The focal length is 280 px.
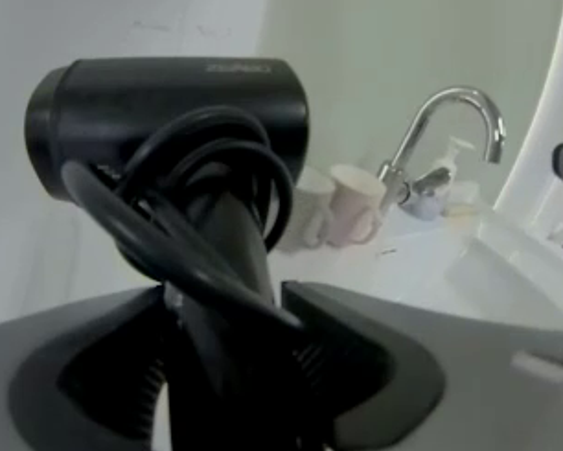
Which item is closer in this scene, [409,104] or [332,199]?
[332,199]

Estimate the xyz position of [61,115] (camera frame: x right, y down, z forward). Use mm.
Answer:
(-92, -43, 87)

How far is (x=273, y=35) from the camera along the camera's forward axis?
0.41 meters

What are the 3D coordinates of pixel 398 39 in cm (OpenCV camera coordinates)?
(27.8, -38.6, 51.9)

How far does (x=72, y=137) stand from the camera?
0.09 m

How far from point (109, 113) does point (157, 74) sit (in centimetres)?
2.7

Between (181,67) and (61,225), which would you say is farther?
(61,225)

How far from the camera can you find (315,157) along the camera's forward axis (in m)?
0.61

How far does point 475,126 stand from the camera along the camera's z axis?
823mm

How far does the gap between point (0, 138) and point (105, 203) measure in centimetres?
31.6

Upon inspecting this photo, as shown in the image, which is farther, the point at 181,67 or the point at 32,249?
the point at 32,249

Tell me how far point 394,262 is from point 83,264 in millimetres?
503

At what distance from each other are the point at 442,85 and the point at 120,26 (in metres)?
0.78

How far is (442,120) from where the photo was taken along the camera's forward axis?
71.4 cm

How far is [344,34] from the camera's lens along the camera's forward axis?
0.46 m

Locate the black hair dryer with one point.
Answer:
(164, 118)

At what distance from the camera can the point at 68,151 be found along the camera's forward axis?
0.09 m

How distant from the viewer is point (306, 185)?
0.32 meters
